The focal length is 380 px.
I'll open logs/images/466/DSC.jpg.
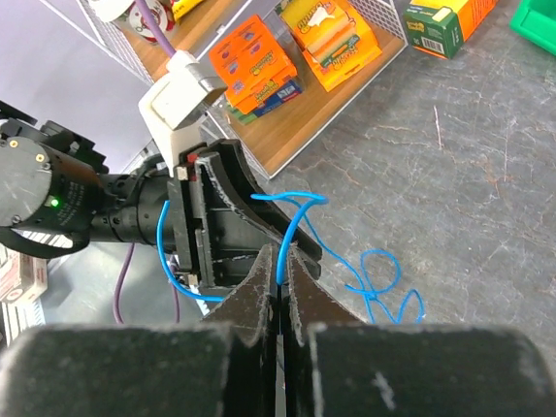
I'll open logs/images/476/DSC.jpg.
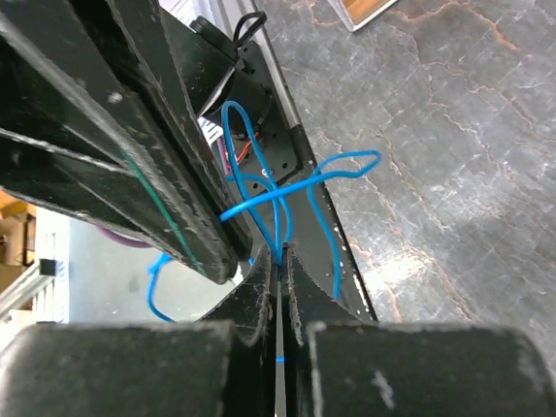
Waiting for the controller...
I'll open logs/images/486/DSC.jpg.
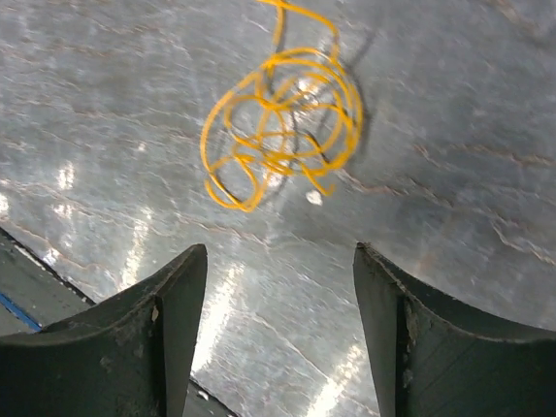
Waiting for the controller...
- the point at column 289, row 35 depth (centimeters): 15.1
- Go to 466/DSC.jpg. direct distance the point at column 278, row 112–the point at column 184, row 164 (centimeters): 41.3
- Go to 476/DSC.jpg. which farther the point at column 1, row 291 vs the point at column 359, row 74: point at column 1, row 291
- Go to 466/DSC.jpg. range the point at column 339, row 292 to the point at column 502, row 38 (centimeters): 41.0
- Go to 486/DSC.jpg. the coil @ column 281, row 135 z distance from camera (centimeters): 16.5
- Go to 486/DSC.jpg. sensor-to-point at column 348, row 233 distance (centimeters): 16.5
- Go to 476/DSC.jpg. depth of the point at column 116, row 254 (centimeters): 54.2
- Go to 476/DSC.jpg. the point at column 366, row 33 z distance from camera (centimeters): 36.7
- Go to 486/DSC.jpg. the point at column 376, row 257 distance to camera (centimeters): 12.8
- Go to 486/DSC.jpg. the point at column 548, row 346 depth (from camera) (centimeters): 4.2
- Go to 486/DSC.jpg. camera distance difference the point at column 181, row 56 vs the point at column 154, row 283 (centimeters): 7.1
